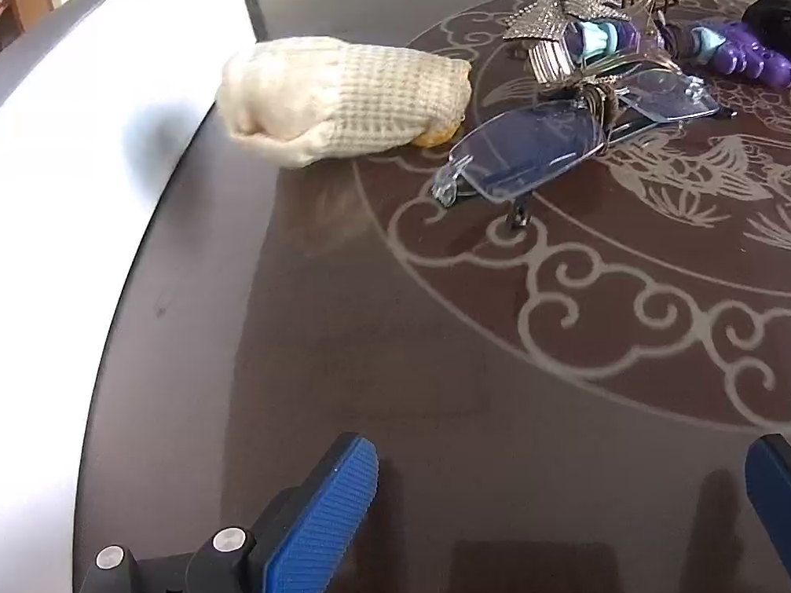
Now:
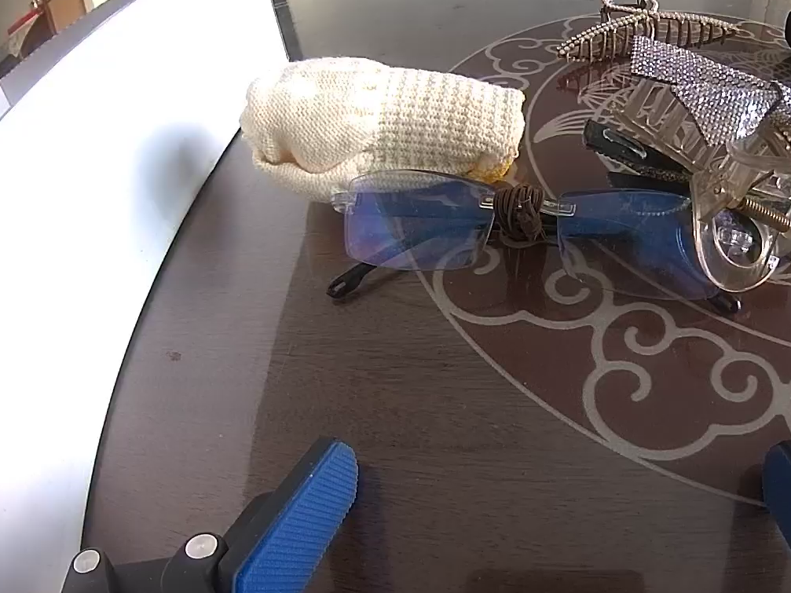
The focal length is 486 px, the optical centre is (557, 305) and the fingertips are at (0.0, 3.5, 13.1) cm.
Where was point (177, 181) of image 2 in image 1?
[159, 151]
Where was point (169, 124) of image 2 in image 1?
[150, 102]
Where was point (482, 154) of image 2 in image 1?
[432, 118]
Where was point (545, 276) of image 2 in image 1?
[487, 222]
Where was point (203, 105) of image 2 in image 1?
[179, 81]
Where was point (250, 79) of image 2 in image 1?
[225, 59]
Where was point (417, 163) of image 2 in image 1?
[374, 129]
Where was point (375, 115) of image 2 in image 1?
[337, 87]
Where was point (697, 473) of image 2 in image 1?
[619, 389]
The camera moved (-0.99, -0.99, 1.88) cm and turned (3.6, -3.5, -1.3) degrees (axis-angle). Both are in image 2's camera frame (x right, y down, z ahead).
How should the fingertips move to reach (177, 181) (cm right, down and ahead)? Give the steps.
In image 1: (159, 151)
Lens distortion: too large to triangulate
Depth ~ 16.2 cm
Right of the camera ~ -17.0 cm
Down from the camera ~ -5.6 cm
From the fingertips = (right, down, depth) - fingertips = (-17.0, -5.6, 16.2) - (0.0, 3.5, 13.1) = (-17.0, -9.1, 3.1) cm
Would closing now pinch that exact spot? no
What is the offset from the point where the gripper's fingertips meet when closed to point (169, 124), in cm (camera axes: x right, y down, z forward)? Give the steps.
In image 1: (150, 102)
Lens distortion: too large to triangulate
Depth ~ 15.1 cm
Right of the camera ~ -17.1 cm
Down from the camera ~ -8.0 cm
From the fingertips = (right, down, depth) - fingertips = (-17.1, -8.0, 15.1) - (0.0, 3.5, 13.1) = (-17.1, -11.5, 2.0) cm
Would closing now pinch that exact spot? no
